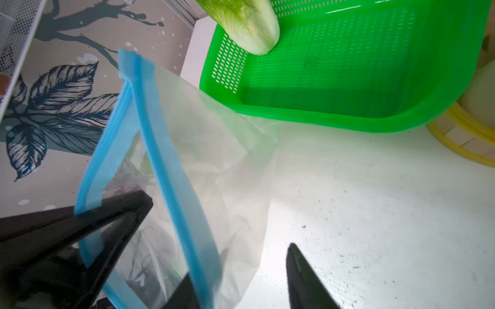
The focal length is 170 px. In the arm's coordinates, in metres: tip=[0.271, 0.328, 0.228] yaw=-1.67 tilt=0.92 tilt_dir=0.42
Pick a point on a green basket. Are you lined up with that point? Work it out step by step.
Green basket: at (366, 66)
Spot straight below the gripper: (326, 224)
Error right in the image ~ 0.090 m
Error up in the image ~ 0.228 m
Image right, in the arm's axes = (cos(yaw), sin(yaw)) = (cos(-1.67), sin(-1.67)) = (-0.099, -0.995)
Image up, in the arm's axes = (-sin(yaw), cos(yaw)) = (0.995, -0.099)
Move = error right * image right + error up * image up = 0.090 * (-0.099, -0.995) + 0.228 * (0.995, -0.099) = (0.218, -0.112) m
New position = tip + move = (0.271, 0.328) + (0.218, -0.112) = (0.489, 0.216) m
Distance to move = sqrt(0.218**2 + (-0.112)**2) = 0.245 m
Lined up (within 0.02 m)? 0.245 >= 0.02, so no
